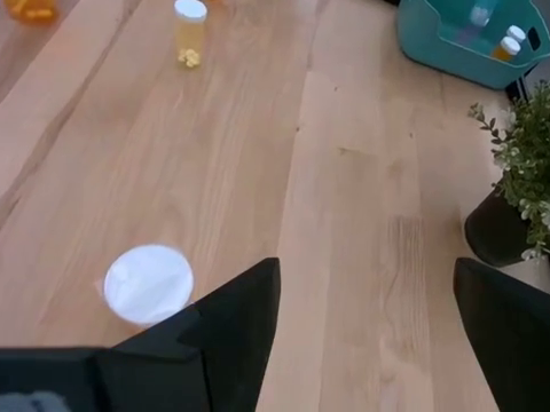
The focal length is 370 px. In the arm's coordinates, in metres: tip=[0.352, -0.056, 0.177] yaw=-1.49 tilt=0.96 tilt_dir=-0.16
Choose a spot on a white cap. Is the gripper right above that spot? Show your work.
White cap: pixel (197, 17)
Spot straight below the gripper: (260, 370)
Error right in the image ≈ -0.094 m
Error up in the image ≈ 0.273 m
Image right, in the arm's axes = (cos(yaw), sin(yaw)) = (cos(-1.49), sin(-1.49)) = (0.081, -0.997)
Image up, in the arm's axes = (-sin(yaw), cos(yaw)) = (0.997, 0.081)
Move = error right × image right + error up × image up = -0.094 × (0.081, -0.997) + 0.273 × (0.997, 0.081) = (0.265, 0.116) m
Goal = tip + move = (0.352, -0.056) + (0.265, 0.116) = (0.617, 0.060) m
Distance to move = √(0.265² + 0.116²) = 0.289 m
Lined up (within 0.02 m)? 0.289 ≥ 0.02, so no
